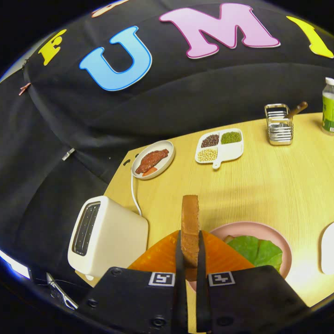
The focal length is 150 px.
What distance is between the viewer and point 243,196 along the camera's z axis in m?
0.314

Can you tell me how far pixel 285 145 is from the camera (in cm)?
34.0

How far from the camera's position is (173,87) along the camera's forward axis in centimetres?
53.1

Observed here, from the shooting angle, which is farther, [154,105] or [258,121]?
[154,105]

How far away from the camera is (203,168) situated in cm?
45.2

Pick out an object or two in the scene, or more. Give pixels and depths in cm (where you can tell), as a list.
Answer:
- bread slice (189, 227): 11.0 cm
- leafy greens (258, 250)

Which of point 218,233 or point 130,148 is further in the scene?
point 130,148

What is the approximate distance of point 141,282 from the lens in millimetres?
55

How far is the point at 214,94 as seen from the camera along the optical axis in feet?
1.664

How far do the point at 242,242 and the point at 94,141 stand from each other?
0.965 metres

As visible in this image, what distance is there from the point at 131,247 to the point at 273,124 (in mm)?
507

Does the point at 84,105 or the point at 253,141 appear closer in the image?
the point at 253,141

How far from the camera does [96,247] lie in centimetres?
21.9

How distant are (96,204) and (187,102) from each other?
0.531 meters

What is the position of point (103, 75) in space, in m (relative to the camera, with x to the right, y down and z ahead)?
(-0.316, -0.477, 0.528)

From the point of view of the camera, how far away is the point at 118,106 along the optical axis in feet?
2.187

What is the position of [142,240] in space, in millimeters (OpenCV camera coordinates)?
(-66, 198, 319)

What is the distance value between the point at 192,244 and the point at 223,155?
0.374m
